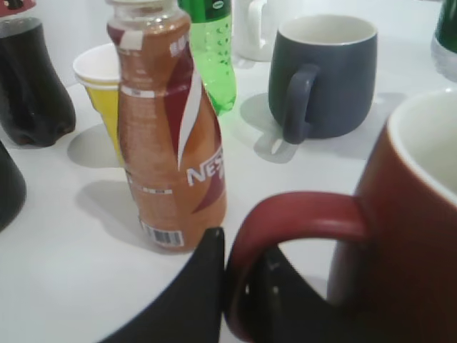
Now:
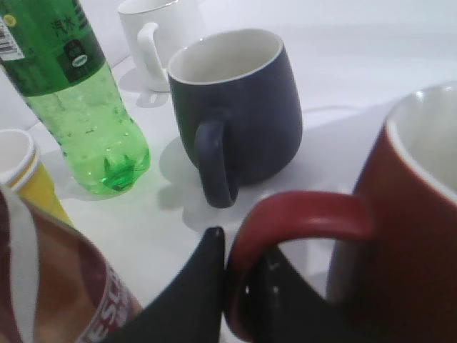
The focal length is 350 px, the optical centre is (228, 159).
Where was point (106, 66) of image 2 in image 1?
[230, 16]
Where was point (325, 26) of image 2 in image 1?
[408, 41]
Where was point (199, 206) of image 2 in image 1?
[268, 144]
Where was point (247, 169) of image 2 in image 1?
[317, 123]
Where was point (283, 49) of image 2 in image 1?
[375, 35]
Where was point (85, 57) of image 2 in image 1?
[222, 3]
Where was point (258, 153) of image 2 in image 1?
[330, 112]
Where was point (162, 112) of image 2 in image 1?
[247, 73]
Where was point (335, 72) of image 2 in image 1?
[407, 79]
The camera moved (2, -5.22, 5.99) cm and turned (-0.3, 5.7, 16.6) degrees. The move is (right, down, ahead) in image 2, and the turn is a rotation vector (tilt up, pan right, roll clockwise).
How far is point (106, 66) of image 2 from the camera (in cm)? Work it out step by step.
In image 1: (230, 16)
Lens distortion: small
With the camera's turn undone = (230, 16) rotated by (0.3, -5.7, -16.6) degrees = (154, 23)
Shift in x = 154 - 106 = 48 px
Pixels from centre = 154 - 228 = -74 px
Depth = (focal length * move right - pixels from centre * move ahead) / shift = (350 * 2 - (-74) * 5.99) / 48 = (700 - (-443.26)) / 48 = 1143.26 / 48 = 23.8 cm
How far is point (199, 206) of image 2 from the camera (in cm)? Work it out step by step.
In image 1: (268, 144)
Lens distortion: small
With the camera's turn undone = (268, 144) rotated by (0.3, -5.7, -16.6) degrees = (227, 137)
Shift in y = 137 - 206 = -69 px
Pixels from centre = 137 - 159 = -22 px
Depth = (focal length * move down - pixels from centre * move ahead) / shift = (350 * (-5.22) - (-22) * 5.99) / (-69) = (-1827 - (-131.78)) / (-69) = -1695.22 / (-69) = 24.6 cm
